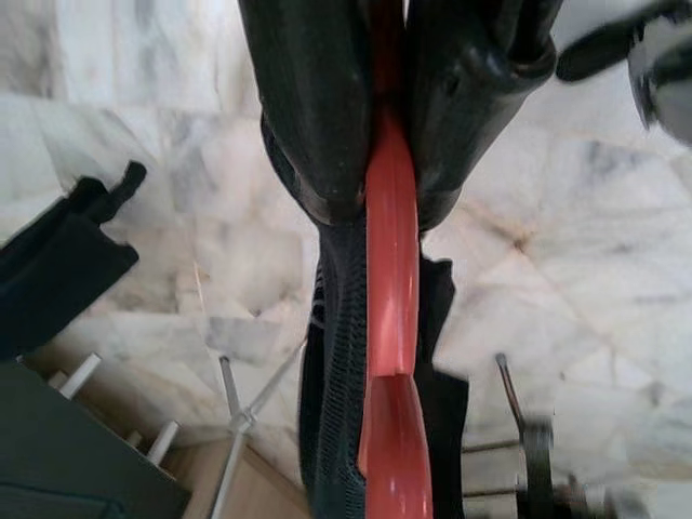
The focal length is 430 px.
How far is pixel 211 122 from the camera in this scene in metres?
0.907

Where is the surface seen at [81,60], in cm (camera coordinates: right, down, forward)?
(-54.3, -42.3, 88.0)

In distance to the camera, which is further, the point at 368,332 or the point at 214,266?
the point at 214,266

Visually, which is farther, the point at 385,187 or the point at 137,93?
the point at 137,93

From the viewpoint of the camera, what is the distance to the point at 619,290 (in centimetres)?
97.3

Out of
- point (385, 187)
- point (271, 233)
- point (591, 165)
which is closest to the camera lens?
point (385, 187)

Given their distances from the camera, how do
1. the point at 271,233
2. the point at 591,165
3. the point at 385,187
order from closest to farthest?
the point at 385,187 → the point at 591,165 → the point at 271,233

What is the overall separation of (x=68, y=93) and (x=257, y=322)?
2.341ft

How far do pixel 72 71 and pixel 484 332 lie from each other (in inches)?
44.00

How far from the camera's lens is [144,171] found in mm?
999

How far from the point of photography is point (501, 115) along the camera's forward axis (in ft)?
0.201

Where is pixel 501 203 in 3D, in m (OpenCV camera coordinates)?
(0.326, -0.129, 0.898)

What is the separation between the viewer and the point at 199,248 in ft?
3.666

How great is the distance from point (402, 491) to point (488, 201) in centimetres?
90.7

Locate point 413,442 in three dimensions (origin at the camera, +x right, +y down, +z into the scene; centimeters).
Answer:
(1.0, 2.6, 6.2)

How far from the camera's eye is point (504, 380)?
1129 millimetres

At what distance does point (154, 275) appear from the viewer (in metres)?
1.205

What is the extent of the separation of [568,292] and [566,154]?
345 mm

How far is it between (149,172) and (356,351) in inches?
41.43

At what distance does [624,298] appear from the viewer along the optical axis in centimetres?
98.3

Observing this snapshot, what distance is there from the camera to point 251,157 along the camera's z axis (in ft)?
3.075

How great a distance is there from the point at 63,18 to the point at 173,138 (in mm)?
289
